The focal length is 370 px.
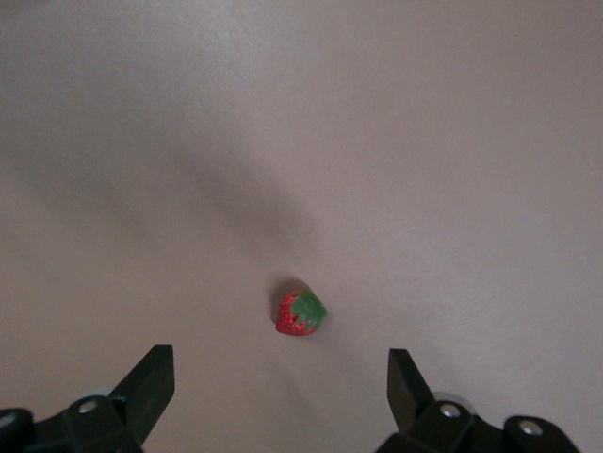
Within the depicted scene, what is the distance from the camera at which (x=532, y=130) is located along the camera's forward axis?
0.251 m

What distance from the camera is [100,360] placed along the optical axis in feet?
0.896

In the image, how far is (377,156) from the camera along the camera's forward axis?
9.97 inches

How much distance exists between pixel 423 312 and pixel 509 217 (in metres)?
0.091

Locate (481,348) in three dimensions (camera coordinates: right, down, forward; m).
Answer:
(0.133, 0.088, 0.272)

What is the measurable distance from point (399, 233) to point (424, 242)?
0.064ft

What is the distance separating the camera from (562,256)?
10.31 inches

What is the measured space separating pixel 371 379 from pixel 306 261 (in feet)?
0.339

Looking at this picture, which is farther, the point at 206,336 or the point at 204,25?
the point at 206,336

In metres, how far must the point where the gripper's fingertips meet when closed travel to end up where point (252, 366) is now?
0.120

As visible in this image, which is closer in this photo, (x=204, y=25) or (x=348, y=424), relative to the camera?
(x=204, y=25)

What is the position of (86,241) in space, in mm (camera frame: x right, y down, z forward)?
(-157, 8, 261)

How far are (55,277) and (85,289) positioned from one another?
23 mm

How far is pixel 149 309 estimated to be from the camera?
26.8 cm

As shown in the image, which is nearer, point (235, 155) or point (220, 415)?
point (235, 155)

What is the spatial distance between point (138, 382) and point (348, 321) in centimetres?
17.3

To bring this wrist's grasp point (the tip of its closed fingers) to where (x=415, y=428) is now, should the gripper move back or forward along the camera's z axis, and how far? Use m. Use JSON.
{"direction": "back", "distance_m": 0.070}

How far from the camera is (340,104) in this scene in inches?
9.80

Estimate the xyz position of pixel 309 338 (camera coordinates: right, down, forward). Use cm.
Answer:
(0.4, 8.0, 27.1)

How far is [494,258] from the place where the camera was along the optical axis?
26.2cm

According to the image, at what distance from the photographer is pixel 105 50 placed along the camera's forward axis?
0.245 metres

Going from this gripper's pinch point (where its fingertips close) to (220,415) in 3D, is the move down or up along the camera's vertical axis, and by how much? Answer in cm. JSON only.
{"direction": "down", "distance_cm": 8.0}

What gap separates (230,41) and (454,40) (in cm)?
15.1

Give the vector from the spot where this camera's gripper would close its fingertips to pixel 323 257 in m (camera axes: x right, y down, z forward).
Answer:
(0.024, -0.043, 0.099)

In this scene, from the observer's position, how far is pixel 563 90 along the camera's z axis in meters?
0.247
